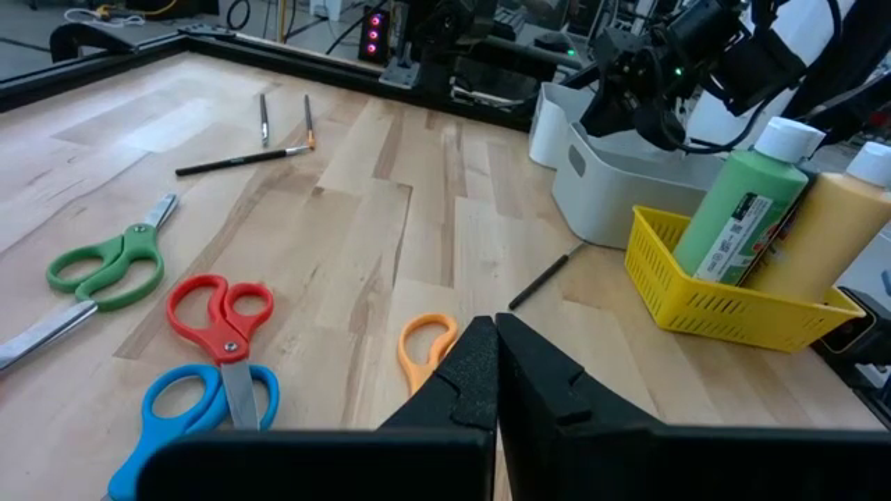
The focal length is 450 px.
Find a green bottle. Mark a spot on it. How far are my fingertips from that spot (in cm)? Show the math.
Where the fingertips would meet: at (491, 334), depth ≈ 11.0 cm
Green bottle: at (759, 183), depth ≈ 28.7 cm
Ahead = object depth − fingertip depth = 28.7 − 11.0 = 17.7 cm
Right of the fingertips ≈ 18.9 cm
Down from the fingertips ≈ -6.6 cm
Straight-line distance = √(ahead² + right² + down²) = √(17.7² + 18.9² + (-6.6)²) = 26.7 cm
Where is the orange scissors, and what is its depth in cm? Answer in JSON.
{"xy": [415, 370], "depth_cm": 25.3}
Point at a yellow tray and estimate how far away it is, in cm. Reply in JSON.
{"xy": [713, 311], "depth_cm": 33.1}
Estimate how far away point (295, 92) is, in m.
0.622
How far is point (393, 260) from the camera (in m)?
0.343
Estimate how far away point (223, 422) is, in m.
0.206
